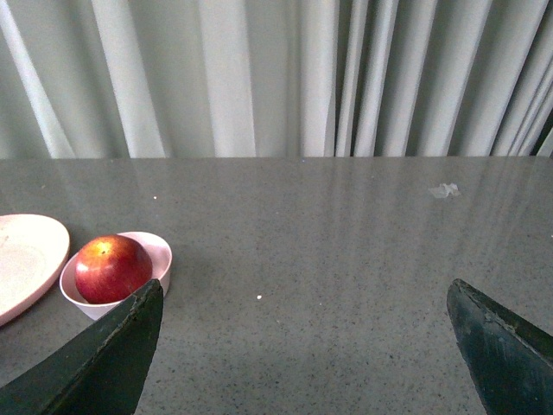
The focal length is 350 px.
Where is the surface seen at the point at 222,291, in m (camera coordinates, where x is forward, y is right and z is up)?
(0.412, -0.065, -0.096)

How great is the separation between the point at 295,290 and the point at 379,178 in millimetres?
353

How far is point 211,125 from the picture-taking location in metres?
0.717

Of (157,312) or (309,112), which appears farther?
(309,112)

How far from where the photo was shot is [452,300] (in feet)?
0.322

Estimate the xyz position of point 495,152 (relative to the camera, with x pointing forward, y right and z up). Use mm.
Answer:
(739, 474, 128)

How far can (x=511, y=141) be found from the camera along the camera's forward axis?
0.701 m

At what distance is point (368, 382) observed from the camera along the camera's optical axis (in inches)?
12.44

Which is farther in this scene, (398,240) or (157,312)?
(398,240)

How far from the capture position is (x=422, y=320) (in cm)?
37.7

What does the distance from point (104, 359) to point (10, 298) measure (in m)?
0.434

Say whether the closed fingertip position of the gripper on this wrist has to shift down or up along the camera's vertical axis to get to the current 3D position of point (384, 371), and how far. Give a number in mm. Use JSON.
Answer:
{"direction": "down", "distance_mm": 129}

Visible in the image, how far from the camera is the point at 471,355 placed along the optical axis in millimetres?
89

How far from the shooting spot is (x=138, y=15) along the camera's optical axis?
59.2cm

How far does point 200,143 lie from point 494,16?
596 millimetres

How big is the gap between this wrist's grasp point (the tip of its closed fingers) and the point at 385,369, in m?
0.278

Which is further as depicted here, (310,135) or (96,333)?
(310,135)

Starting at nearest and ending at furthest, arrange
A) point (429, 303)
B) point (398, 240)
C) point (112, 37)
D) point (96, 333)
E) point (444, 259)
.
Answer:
point (96, 333) → point (429, 303) → point (444, 259) → point (398, 240) → point (112, 37)

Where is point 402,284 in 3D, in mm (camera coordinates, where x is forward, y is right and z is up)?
(423, 154, -90)

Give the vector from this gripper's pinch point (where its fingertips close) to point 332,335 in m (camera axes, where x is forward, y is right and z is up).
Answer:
(0.260, 0.050, -0.107)

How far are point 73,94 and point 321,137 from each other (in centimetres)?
50.0

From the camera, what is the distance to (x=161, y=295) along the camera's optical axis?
99mm

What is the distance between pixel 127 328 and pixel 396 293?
38.3 cm

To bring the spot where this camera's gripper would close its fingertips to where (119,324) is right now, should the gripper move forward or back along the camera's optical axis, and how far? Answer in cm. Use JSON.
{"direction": "back", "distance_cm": 2.3}

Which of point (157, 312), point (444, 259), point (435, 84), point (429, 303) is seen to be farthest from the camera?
point (435, 84)

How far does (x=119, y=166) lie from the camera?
0.717 meters

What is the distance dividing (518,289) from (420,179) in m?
0.298
